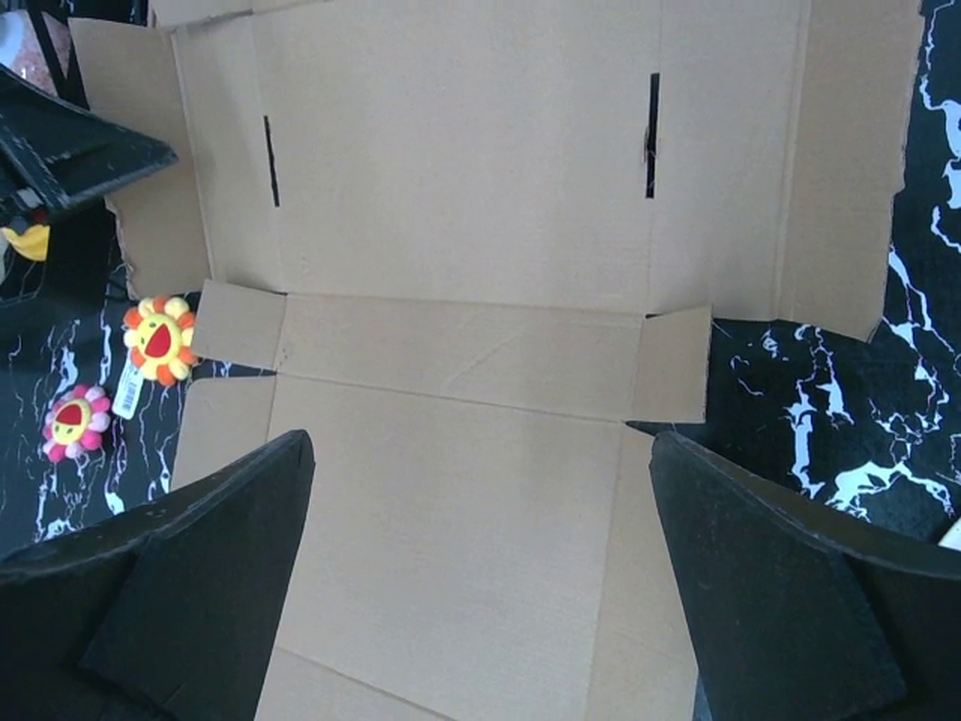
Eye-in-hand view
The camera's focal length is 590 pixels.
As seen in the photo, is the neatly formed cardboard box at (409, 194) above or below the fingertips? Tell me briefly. In the photo, the neatly formed cardboard box at (409, 194) is above the fingertips.
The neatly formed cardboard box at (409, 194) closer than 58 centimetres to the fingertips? Yes.
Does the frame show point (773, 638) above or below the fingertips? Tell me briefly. Point (773, 638) appears below the fingertips in the frame.
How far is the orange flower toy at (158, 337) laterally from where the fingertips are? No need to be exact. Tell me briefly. Close to 25 centimetres left.
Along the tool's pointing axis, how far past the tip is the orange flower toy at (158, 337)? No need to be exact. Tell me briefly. 23 centimetres ahead.
